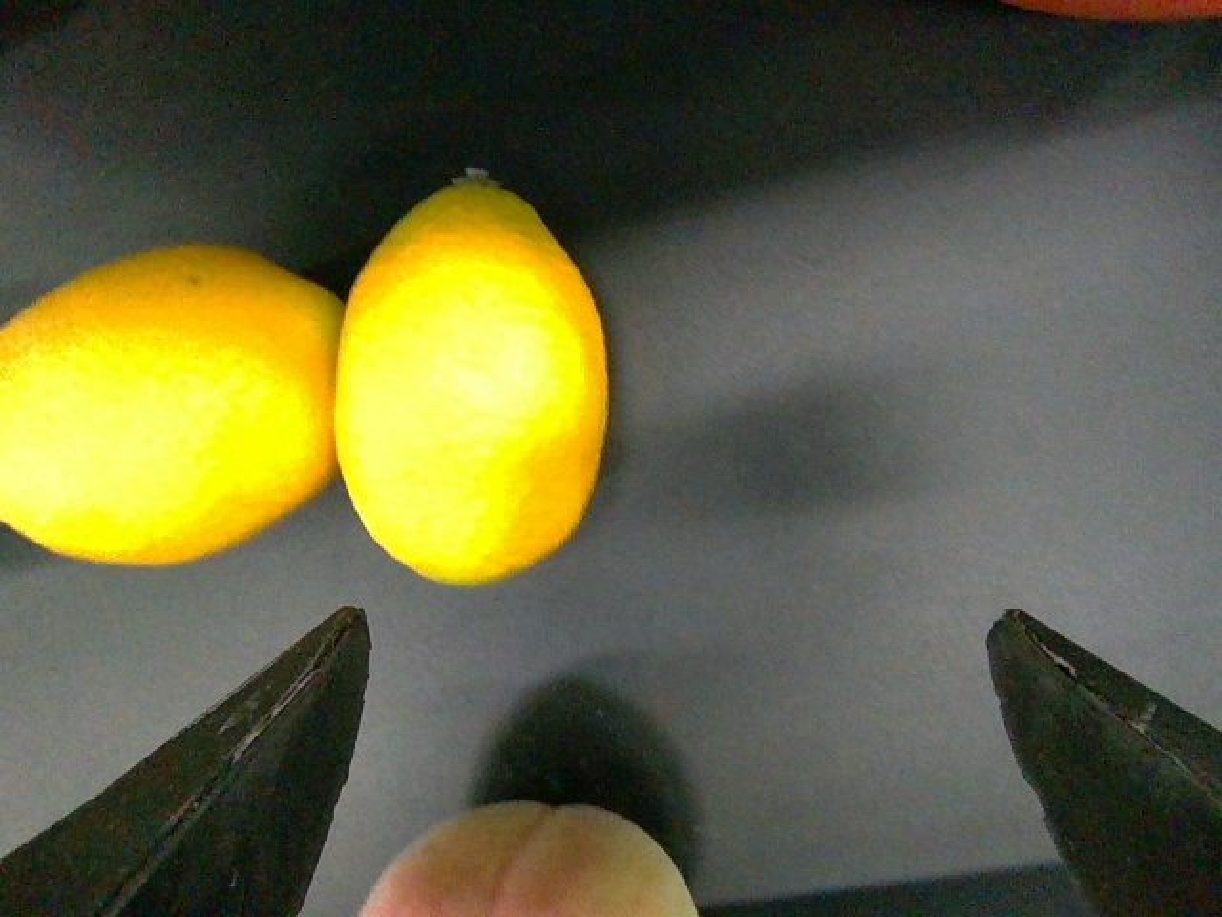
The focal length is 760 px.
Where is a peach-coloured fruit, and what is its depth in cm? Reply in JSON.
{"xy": [526, 862], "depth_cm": 16.2}
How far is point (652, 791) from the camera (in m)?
0.197
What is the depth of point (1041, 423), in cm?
17.1
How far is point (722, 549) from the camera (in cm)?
18.7
